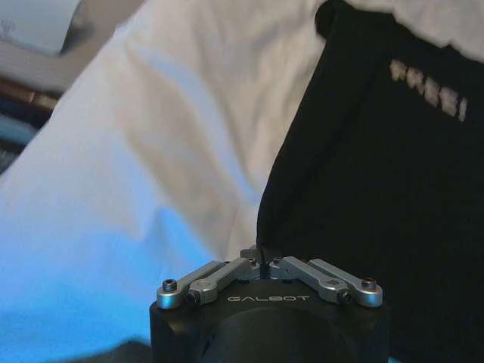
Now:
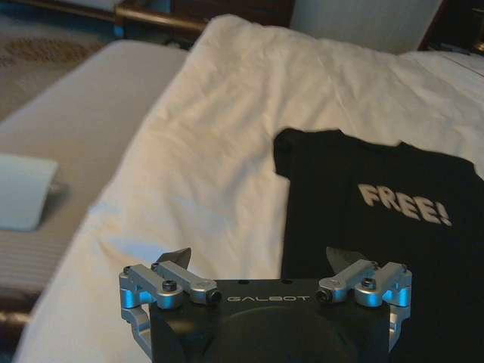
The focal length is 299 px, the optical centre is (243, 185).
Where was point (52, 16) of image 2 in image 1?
out of view
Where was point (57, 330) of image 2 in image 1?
[82, 108]
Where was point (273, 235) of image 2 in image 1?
[291, 94]
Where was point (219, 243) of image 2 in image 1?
[238, 87]
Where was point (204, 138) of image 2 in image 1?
out of view
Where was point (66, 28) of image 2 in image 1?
out of view
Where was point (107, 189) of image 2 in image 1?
[135, 12]
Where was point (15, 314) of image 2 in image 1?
[44, 100]
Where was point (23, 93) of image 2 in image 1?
out of view
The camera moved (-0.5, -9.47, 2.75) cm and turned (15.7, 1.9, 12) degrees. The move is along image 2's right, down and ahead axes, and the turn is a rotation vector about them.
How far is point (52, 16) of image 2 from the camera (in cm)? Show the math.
Same point in image 1: out of view, so can't triangulate
Estimated depth ≈ 299.0 cm
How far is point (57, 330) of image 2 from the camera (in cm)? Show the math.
Same point in image 1: (82, 108)
Lens distortion: small
Corrected for the turn = (82, 108) rotated by (-15.7, -1.9, -12) degrees = (68, 226)
Parallax in y = 226 - 330 = -104 px
Pixels from centre = 226 - 185 = 41 px
Depth = (focal length * move down - pixels from centre * move ahead) / parallax = (299 * (-9.47) - 41 * 2.75) / (-104) = (-2831.53 - 112.75) / (-104) = -2944.28 / (-104) = 28.3 cm
